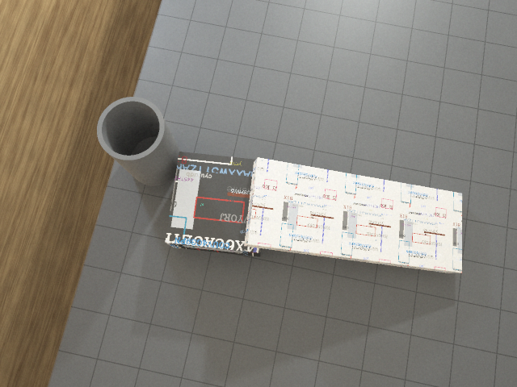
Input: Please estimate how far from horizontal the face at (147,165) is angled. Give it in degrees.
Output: 90°
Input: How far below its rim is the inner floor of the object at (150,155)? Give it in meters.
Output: 0.078 m
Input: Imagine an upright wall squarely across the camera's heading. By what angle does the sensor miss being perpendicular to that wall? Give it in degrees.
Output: 13°
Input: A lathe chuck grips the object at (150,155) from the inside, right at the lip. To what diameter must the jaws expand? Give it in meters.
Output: 0.044 m
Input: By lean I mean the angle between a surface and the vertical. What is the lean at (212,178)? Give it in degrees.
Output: 90°
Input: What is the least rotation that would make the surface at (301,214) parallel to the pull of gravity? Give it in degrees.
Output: 77°
